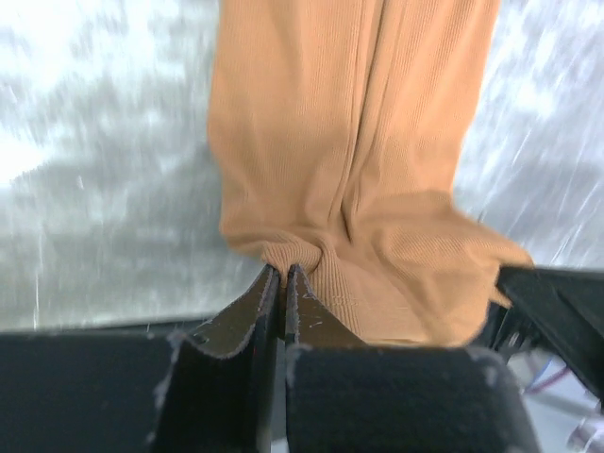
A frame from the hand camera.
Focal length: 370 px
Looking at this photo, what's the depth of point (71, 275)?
18.9 centimeters

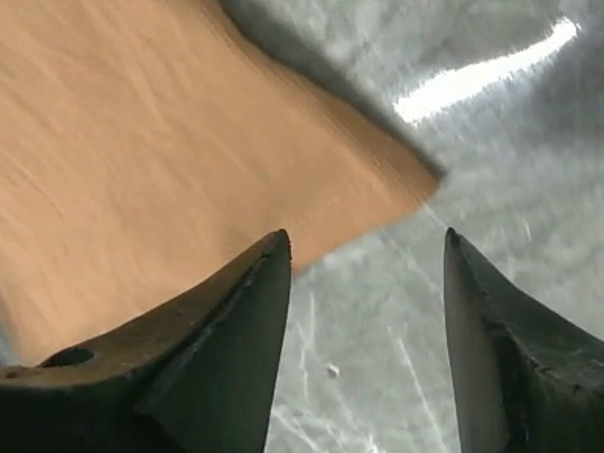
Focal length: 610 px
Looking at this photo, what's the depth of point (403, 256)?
21.1 centimeters

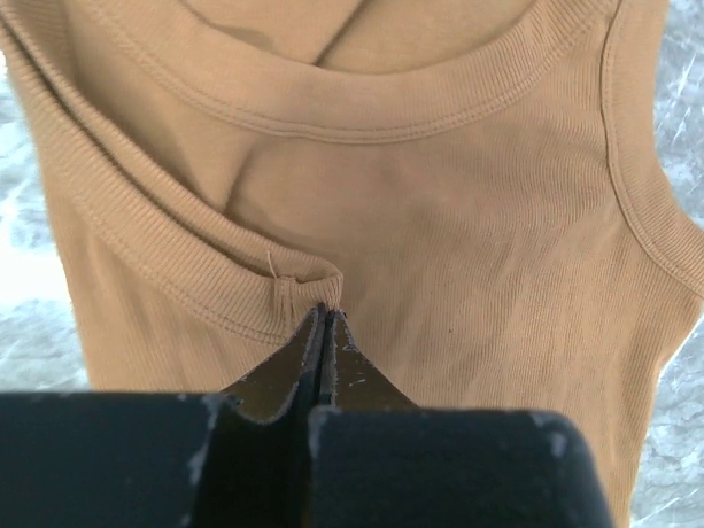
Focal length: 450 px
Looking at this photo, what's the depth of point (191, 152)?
14.8 centimeters

